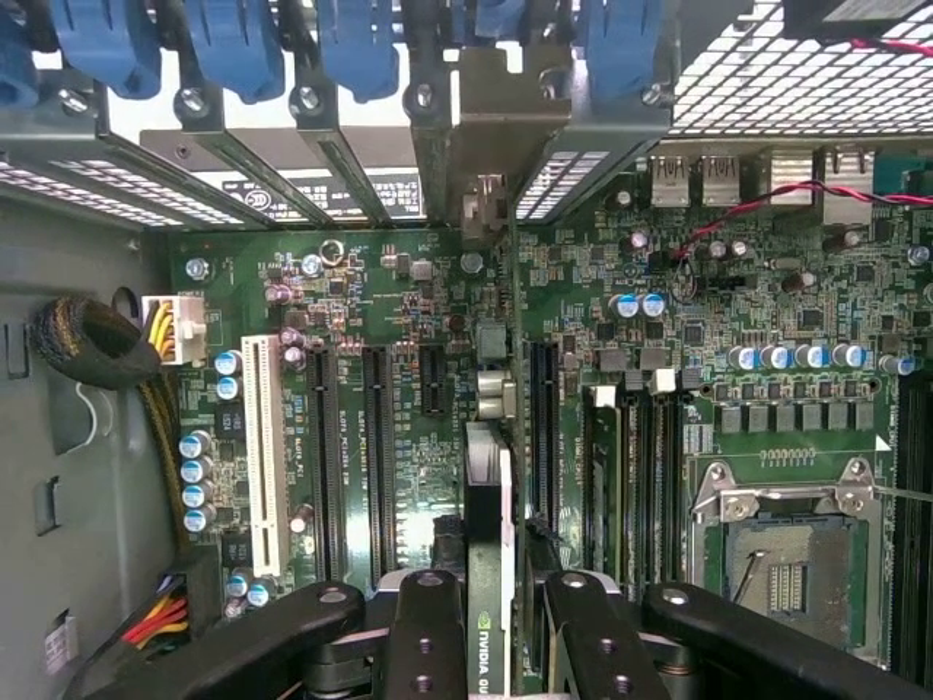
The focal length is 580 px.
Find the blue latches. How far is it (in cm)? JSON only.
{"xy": [356, 44], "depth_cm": 8.9}
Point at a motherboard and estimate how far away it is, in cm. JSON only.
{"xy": [394, 279], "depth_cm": 21.2}
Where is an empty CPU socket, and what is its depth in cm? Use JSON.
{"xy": [787, 562], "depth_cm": 22.2}
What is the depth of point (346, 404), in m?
0.213
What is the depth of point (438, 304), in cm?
21.3
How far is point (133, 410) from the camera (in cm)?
19.5
